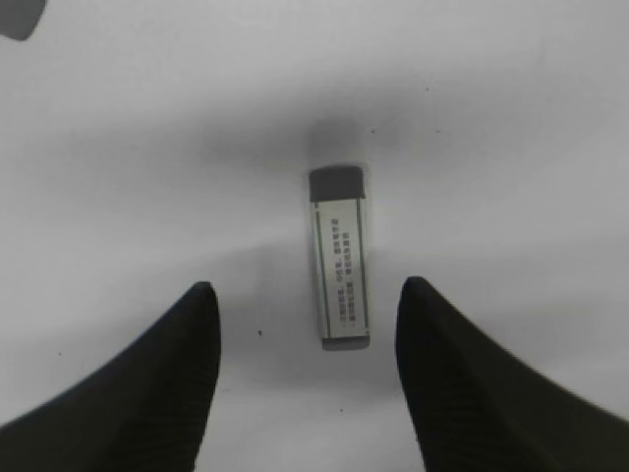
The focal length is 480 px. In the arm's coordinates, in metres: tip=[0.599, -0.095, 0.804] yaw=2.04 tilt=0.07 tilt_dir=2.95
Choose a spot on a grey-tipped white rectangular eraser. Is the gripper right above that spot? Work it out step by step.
Grey-tipped white rectangular eraser: at (341, 260)
Going straight down, the gripper lands at: (304, 255)
Gap right in the picture ≈ 0.011 m
Gap up in the picture ≈ 0.004 m
Picture right, in the arm's axes = (cos(yaw), sin(yaw)) = (cos(2.04), sin(2.04)) = (-0.452, 0.892)
Picture up, in the arm's axes = (-sin(yaw), cos(yaw)) = (-0.892, -0.452)
Move = gap right · picture right + gap up · picture up = 0.011 · (-0.452, 0.892) + 0.004 · (-0.892, -0.452) = (-0.009, 0.008) m
Target = tip + move = (0.599, -0.095) + (-0.009, 0.008) = (0.590, -0.087) m
Length of the move = √((-0.009)² + 0.008²) = 0.012 m
Lined up (within 0.02 m)? 0.012 < 0.02, so yes
